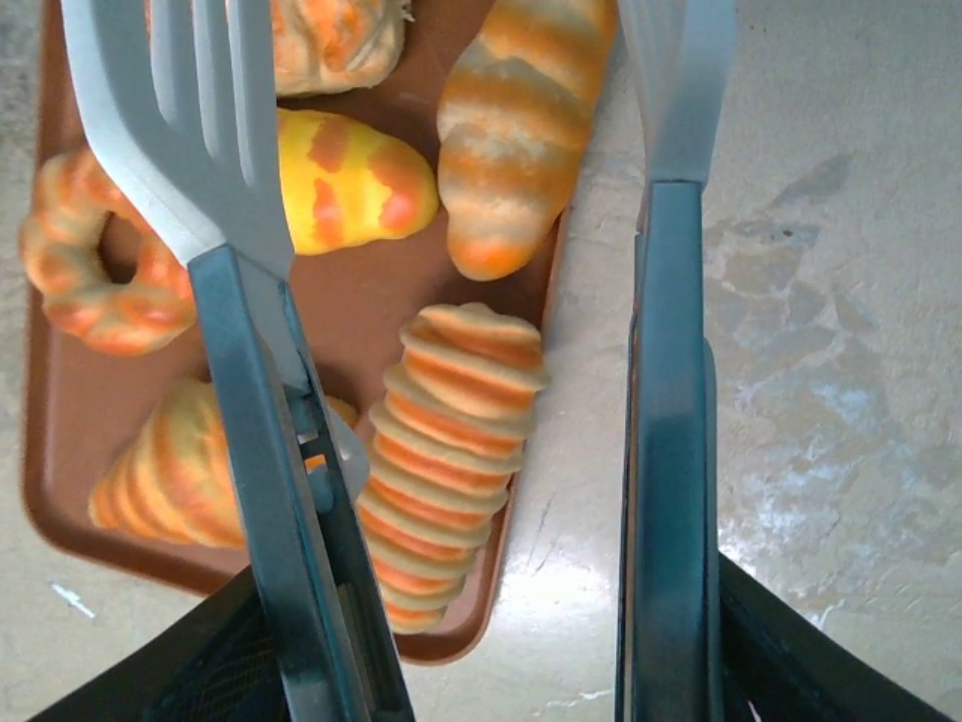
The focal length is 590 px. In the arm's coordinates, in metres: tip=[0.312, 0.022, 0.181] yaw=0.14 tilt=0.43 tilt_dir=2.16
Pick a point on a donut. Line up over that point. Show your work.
Donut: at (83, 271)
Where the gripper would land: (568, 393)
Offset right in the picture ≈ -0.234 m
Offset up in the picture ≈ 0.058 m
Picture right, in the arm's axes = (cos(yaw), sin(yaw)) = (cos(0.14), sin(0.14)) = (0.990, 0.140)
Picture up, in the arm's axes = (-sin(yaw), cos(yaw)) = (-0.140, 0.990)
Move = offset right × picture right + offset up × picture up = -0.234 × (0.990, 0.140) + 0.058 × (-0.140, 0.990) = (-0.240, 0.025) m
New position = tip + move = (0.312, 0.022) + (-0.240, 0.025) = (0.072, 0.047) m
Length of the move = √((-0.240)² + 0.025²) = 0.241 m
Lined up already (within 0.02 m)? 0.241 ≥ 0.02, so no
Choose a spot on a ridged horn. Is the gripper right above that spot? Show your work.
Ridged horn: at (444, 452)
Where the gripper would land: (568, 393)
Offset right in the picture ≈ -0.044 m
Offset up in the picture ≈ -0.016 m
Picture right, in the arm's axes = (cos(yaw), sin(yaw)) = (cos(0.14), sin(0.14)) = (0.990, 0.140)
Picture up, in the arm's axes = (-sin(yaw), cos(yaw)) = (-0.140, 0.990)
Move = offset right × picture right + offset up × picture up = -0.044 × (0.990, 0.140) + (-0.016) × (-0.140, 0.990) = (-0.041, -0.022) m
New position = tip + move = (0.312, 0.022) + (-0.041, -0.022) = (0.271, 0.000) m
Length of the move = √((-0.041)² + (-0.022)²) = 0.047 m
Lined up (within 0.02 m)? 0.047 ≥ 0.02, so no
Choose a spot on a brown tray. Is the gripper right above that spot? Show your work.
Brown tray: at (60, 406)
Where the gripper would land: (568, 393)
Offset right in the picture ≈ -0.275 m
Offset up in the picture ≈ -0.014 m
Picture right, in the arm's axes = (cos(yaw), sin(yaw)) = (cos(0.14), sin(0.14)) = (0.990, 0.140)
Picture up, in the arm's axes = (-sin(yaw), cos(yaw)) = (-0.140, 0.990)
Move = offset right × picture right + offset up × picture up = -0.275 × (0.990, 0.140) + (-0.014) × (-0.140, 0.990) = (-0.270, -0.052) m
New position = tip + move = (0.312, 0.022) + (-0.270, -0.052) = (0.042, -0.030) m
Length of the move = √((-0.270)² + (-0.052)²) = 0.275 m
Lined up (within 0.02 m)? 0.275 ≥ 0.02, so no
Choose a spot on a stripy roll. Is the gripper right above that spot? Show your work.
Stripy roll: at (519, 136)
Where the gripper would land: (568, 393)
Offset right in the picture ≈ -0.014 m
Offset up in the picture ≈ 0.102 m
Picture right, in the arm's axes = (cos(yaw), sin(yaw)) = (cos(0.14), sin(0.14)) = (0.990, 0.140)
Picture up, in the arm's axes = (-sin(yaw), cos(yaw)) = (-0.140, 0.990)
Move = offset right × picture right + offset up × picture up = -0.014 × (0.990, 0.140) + 0.102 × (-0.140, 0.990) = (-0.028, 0.099) m
New position = tip + move = (0.312, 0.022) + (-0.028, 0.099) = (0.284, 0.121) m
Length of the move = √((-0.028)² + 0.099²) = 0.103 m
Lined up (within 0.02 m)? 0.103 ≥ 0.02, so no
